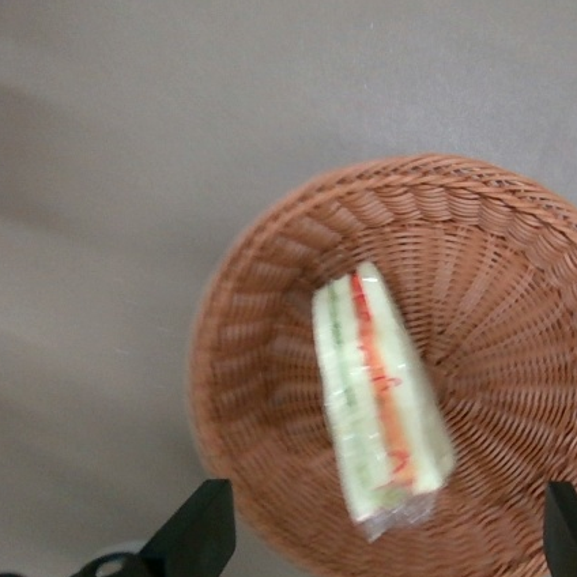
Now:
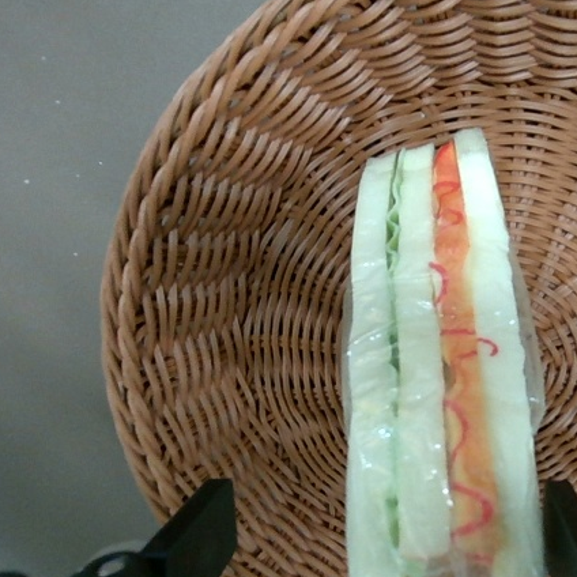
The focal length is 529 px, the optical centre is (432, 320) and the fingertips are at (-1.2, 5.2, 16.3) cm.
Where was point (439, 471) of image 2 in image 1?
[378, 446]
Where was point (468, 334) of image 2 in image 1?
[383, 378]
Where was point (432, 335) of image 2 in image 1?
[364, 384]
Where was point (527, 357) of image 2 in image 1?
[417, 381]
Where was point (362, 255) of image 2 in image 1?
[323, 349]
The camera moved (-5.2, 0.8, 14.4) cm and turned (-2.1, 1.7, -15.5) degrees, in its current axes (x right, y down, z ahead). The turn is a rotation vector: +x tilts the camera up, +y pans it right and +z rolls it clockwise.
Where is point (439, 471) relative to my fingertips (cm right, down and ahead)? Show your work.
In image 1: (378, 446)
Lens distortion: small
With the camera's turn undone = (378, 446) rotated by (2.1, -1.7, 15.5) degrees = (334, 405)
Shift in x = 334 - 439 = -105 px
Pixels from centre = 334 - 432 = -98 px
Depth = (focal length · move right - pixels from centre · move ahead) / shift = (529 · (-5.2) - (-98) · 14.4) / (-105) = (-2750.8 - (-1411.2)) / (-105) = -1339.6 / (-105) = 12.8 cm
Right of the camera = (x - centre x) · depth / focal length = (439 - 432) · 12.8 / 529 = 0.2 cm
Down from the camera = (y - centre y) · depth / focal length = (471 - 320) · 12.8 / 529 = 3.7 cm
From the fingertips = (right, down, depth) - fingertips = (0.2, 3.7, 12.8) - (-1.2, 5.2, 16.3) = (1.4, -1.5, -3.5) cm
Between the fingers? no
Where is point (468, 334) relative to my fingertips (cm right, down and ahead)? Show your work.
In image 1: (383, 378)
Lens distortion: small
With the camera's turn undone = (383, 378) rotated by (2.1, -1.7, 15.5) degrees = (356, 342)
Shift in x = 356 - 468 = -112 px
Pixels from centre = 356 - 432 = -76 px
Depth = (focal length · move right - pixels from centre · move ahead) / shift = (529 · (-5.2) - (-76) · 14.4) / (-112) = (-2750.8 - (-1094.4)) / (-112) = -1656.4 / (-112) = 14.8 cm
Right of the camera = (x - centre x) · depth / focal length = (468 - 432) · 14.8 / 529 = 1.0 cm
Down from the camera = (y - centre y) · depth / focal length = (334 - 320) · 14.8 / 529 = 0.4 cm
From the fingertips = (right, down, depth) - fingertips = (1.0, 0.4, 14.8) - (-1.2, 5.2, 16.3) = (2.2, -4.8, -1.5) cm
Between the fingers? no
